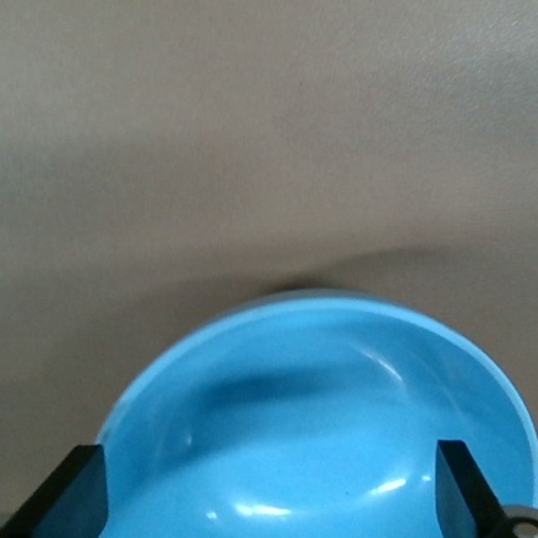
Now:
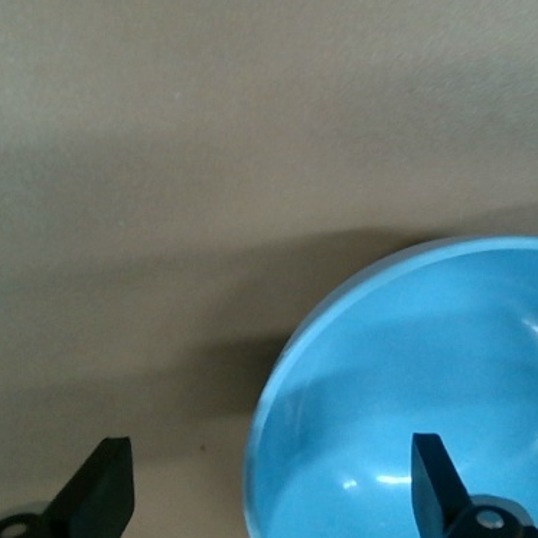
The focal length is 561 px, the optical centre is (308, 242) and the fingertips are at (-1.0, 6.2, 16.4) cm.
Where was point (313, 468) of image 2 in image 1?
[173, 492]
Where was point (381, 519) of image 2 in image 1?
out of view
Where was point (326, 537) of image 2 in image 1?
out of view
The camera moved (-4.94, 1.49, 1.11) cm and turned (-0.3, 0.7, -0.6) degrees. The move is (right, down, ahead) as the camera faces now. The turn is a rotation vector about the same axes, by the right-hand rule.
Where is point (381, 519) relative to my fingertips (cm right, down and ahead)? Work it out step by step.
Match in image 1: out of view, so can't triangulate
Estimated depth ≈ 19.0 cm
Right of the camera = (x − centre x) × depth / focal length = (381 − 308) × 19.0 / 561 = 2.5 cm
Down from the camera = (y − centre y) × depth / focal length = (519 − 242) × 19.0 / 561 = 9.4 cm
From the fingertips = (right, down, depth) − fingertips = (2.5, 9.4, 19.0) − (-1.0, 6.2, 16.4) = (3.5, 3.2, 2.6) cm
If I closed now, would that point be between the fingertips? no
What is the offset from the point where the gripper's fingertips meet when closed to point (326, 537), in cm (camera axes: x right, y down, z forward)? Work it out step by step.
Match in image 1: out of view, so can't triangulate
Estimated depth ≈ 17.6 cm
Right of the camera = (x − centre x) × depth / focal length = (326 − 308) × 17.6 / 561 = 0.6 cm
Down from the camera = (y − centre y) × depth / focal length = (537 − 242) × 17.6 / 561 = 9.3 cm
From the fingertips = (right, down, depth) − fingertips = (0.6, 9.3, 17.6) − (-1.0, 6.2, 16.4) = (1.6, 3.1, 1.2) cm
If I closed now, would that point be between the fingertips? no
